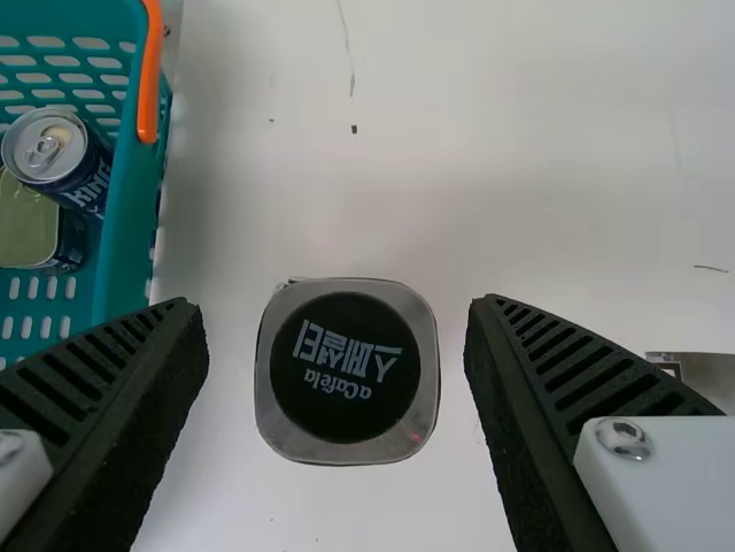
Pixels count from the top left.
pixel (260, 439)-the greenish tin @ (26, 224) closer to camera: pixel (260, 439)
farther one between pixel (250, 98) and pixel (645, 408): pixel (250, 98)
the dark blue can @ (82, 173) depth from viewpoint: 292 mm
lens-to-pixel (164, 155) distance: 305 mm
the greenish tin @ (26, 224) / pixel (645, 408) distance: 465 mm
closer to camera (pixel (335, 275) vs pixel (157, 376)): pixel (157, 376)
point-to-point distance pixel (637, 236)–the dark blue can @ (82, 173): 375 mm
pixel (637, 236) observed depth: 303 mm
